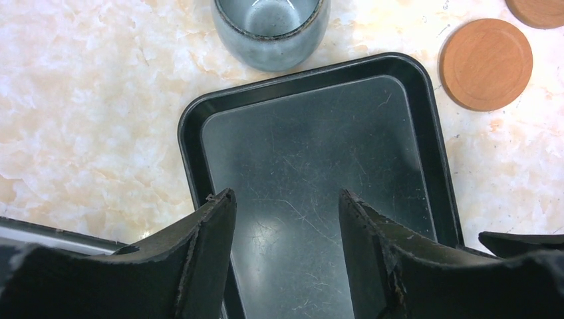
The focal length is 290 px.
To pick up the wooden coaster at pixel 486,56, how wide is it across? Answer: Approximately 9.2 centimetres
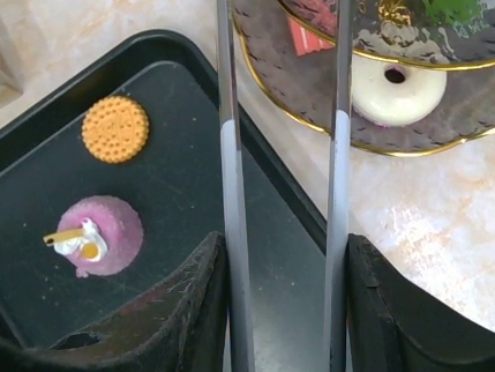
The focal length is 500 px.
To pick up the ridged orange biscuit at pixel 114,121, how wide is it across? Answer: Approximately 4.8 centimetres
